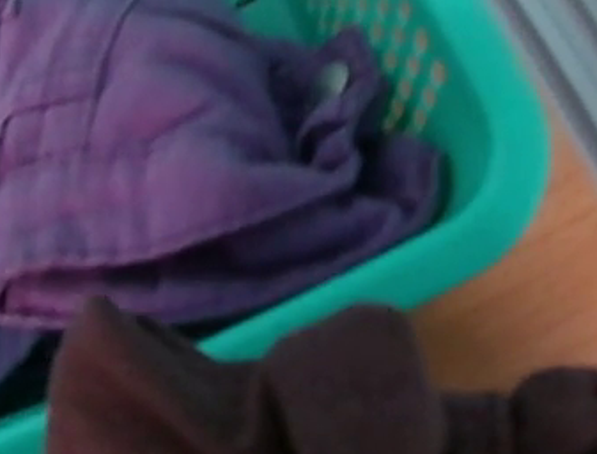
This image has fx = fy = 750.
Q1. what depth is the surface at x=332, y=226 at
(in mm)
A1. 186 mm.

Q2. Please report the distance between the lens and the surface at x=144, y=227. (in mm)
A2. 188 mm.

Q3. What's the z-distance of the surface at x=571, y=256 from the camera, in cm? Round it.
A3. 26 cm.

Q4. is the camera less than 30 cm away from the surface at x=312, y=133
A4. Yes.

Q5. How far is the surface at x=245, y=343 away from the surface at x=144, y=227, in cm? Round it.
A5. 4 cm.

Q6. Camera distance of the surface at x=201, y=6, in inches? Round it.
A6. 10 in.

